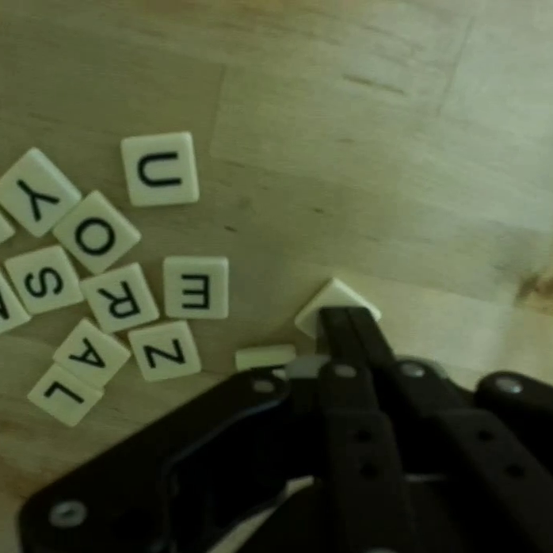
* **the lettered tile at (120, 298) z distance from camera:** 17.1 cm.
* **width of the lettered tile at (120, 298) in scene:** 1.9 cm.
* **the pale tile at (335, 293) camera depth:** 17.1 cm.
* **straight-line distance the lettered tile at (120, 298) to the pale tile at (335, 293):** 6.3 cm.
